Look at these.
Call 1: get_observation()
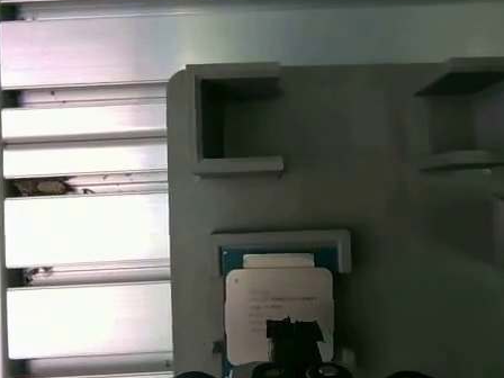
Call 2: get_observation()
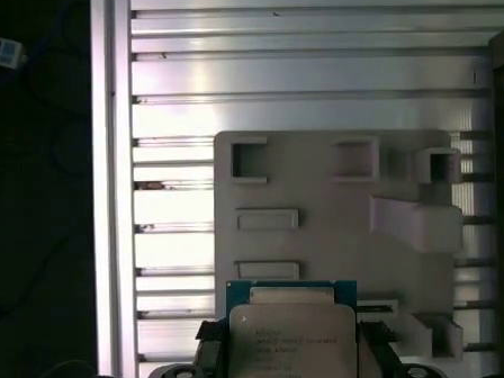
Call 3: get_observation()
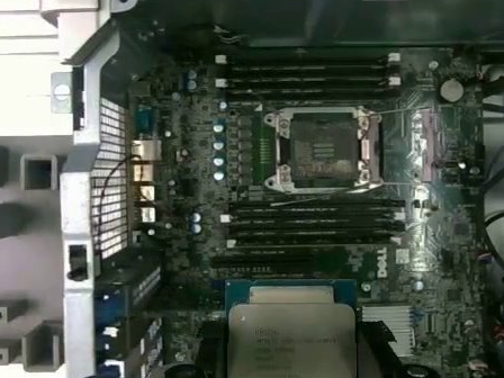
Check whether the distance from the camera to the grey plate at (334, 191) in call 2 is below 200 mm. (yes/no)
No.
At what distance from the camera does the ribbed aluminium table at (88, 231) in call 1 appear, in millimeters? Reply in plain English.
The camera is separated from the ribbed aluminium table at (88, 231) in call 1 by 201 mm.
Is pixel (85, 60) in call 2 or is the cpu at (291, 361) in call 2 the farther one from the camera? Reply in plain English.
Ranking pixel (85, 60) in call 2 and the cpu at (291, 361) in call 2 by depth, the farther comes out as pixel (85, 60) in call 2.
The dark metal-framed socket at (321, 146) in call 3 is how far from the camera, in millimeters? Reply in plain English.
Relative to the camera, the dark metal-framed socket at (321, 146) in call 3 sits at a depth of 389 mm.
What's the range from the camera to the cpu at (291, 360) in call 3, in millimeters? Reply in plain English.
The cpu at (291, 360) in call 3 has a depth from the camera of 147 mm.
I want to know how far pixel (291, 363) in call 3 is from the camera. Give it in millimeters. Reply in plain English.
Measured from the camera, pixel (291, 363) in call 3 is 147 mm away.
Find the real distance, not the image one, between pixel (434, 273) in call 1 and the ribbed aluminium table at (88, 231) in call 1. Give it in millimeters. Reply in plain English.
The direct distance between pixel (434, 273) in call 1 and the ribbed aluminium table at (88, 231) in call 1 works out to 154 mm.
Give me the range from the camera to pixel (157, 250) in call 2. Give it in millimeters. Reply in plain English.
Pixel (157, 250) in call 2 sits 416 mm from the camera.
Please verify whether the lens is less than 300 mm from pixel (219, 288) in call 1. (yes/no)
Yes.
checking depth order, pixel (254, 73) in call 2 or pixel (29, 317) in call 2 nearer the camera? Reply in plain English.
Measured from the camera, the closer of pixel (254, 73) in call 2 and pixel (29, 317) in call 2 is pixel (254, 73) in call 2.
